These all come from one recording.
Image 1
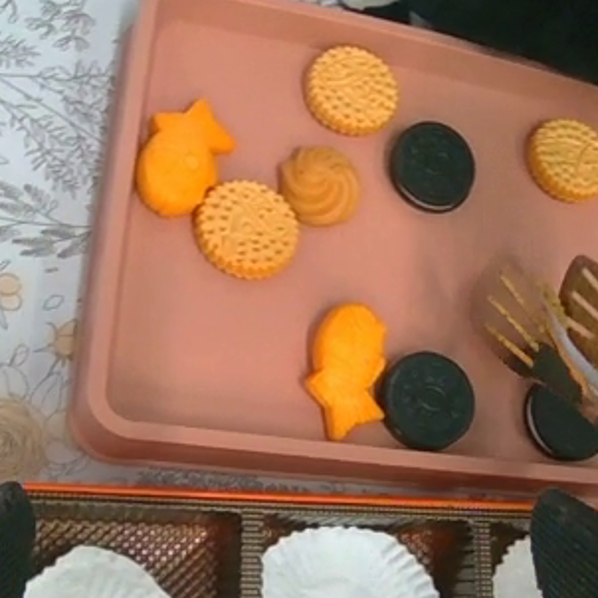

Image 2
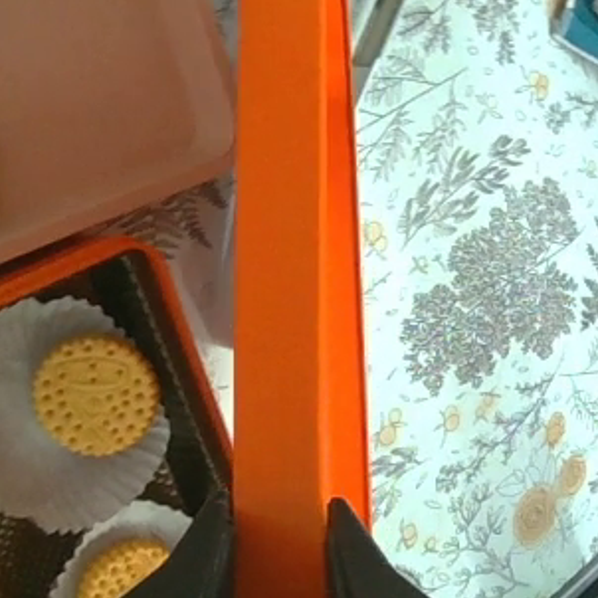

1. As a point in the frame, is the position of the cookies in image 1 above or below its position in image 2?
above
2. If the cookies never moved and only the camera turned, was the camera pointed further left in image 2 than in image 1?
no
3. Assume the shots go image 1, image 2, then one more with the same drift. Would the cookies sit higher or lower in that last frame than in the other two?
lower
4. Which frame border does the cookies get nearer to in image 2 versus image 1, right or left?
left
